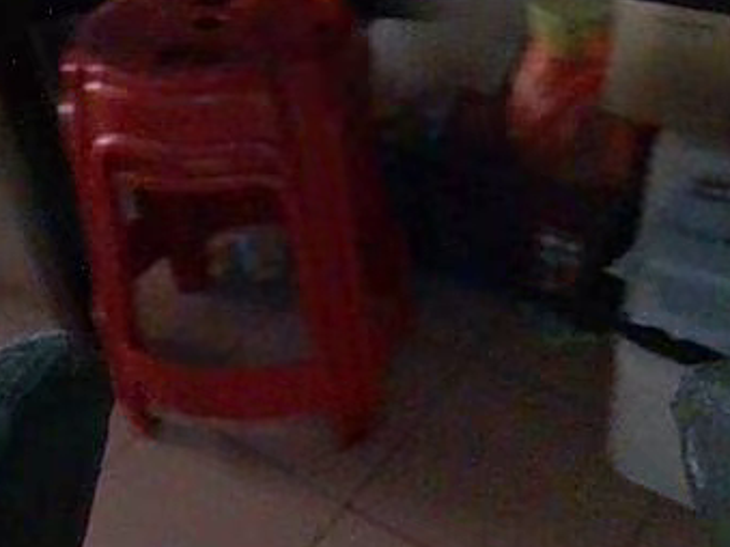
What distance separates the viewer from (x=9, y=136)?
0.979 meters

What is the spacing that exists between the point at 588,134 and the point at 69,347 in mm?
1060

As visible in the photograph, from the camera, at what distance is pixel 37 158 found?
1.012 meters

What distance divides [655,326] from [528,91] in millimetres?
406

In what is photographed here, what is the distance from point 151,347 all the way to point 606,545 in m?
0.659

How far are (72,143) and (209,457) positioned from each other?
0.408m

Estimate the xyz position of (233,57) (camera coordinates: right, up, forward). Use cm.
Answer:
(-12.5, 20.4, 84.4)

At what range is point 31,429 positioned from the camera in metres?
0.075

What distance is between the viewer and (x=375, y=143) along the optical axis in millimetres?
1031

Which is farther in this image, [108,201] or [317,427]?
[317,427]

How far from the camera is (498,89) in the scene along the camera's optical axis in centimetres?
125.0

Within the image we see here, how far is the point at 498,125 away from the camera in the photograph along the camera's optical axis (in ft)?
3.844

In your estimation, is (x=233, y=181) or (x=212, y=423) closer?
(x=233, y=181)

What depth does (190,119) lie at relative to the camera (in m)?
0.823

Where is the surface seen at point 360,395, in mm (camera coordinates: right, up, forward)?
(-5, -141, 1007)

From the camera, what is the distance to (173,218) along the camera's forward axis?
48.02 inches

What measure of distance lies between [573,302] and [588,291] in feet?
0.094

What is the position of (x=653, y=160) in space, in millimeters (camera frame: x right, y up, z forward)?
(321, 124, 1022)

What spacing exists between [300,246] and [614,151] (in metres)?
0.427

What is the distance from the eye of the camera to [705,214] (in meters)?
0.925
